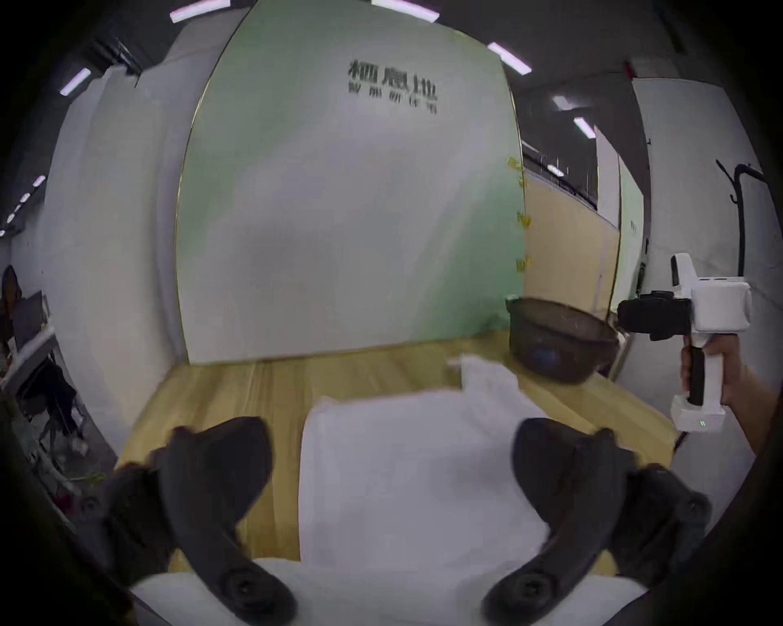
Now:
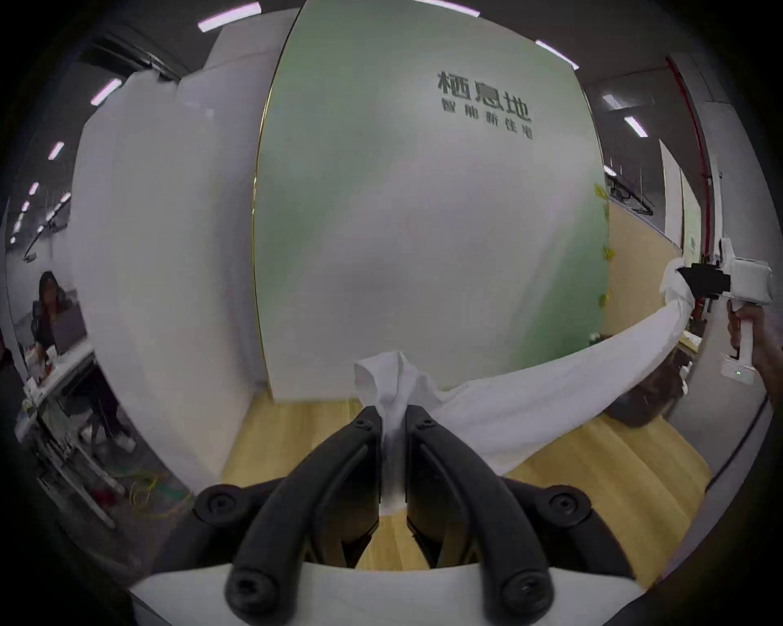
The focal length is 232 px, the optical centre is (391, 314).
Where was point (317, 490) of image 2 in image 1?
on the gripper
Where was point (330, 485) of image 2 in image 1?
on the gripper
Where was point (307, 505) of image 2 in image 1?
on the gripper
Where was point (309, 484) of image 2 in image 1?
on the gripper
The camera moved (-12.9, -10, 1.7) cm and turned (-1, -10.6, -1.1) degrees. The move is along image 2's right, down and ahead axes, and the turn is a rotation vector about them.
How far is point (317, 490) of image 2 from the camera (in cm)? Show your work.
Match in image 1: it moves with the camera, so can't triangulate
Depth by eye ≈ 5.1 cm
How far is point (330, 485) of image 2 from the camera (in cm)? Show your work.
Match in image 1: it moves with the camera, so can't triangulate
Depth by eye ≈ 5.5 cm
